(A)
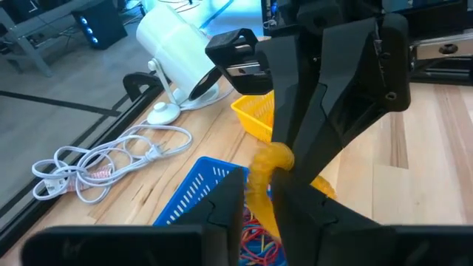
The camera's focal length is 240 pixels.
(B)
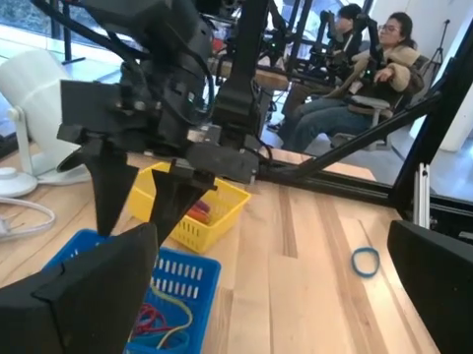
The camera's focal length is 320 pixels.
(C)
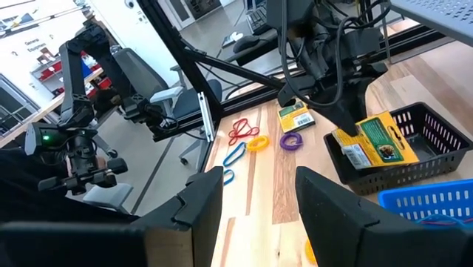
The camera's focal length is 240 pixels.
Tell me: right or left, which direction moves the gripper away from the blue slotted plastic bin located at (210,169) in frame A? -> right
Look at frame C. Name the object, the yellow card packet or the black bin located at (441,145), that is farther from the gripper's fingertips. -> black bin
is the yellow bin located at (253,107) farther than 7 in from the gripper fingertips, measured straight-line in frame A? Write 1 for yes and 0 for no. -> 1
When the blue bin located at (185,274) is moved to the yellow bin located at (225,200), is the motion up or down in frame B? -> up
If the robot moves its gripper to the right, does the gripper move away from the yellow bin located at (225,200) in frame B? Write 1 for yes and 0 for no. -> 1
